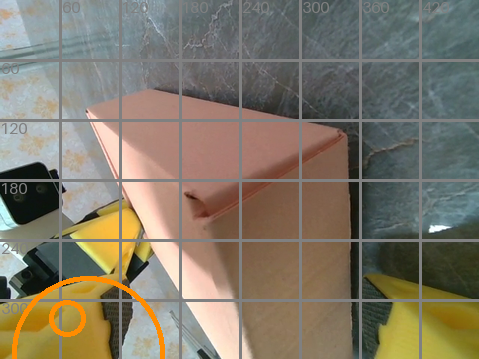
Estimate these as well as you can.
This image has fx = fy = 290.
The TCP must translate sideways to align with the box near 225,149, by 0.2 in left.
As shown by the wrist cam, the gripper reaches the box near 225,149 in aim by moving up.
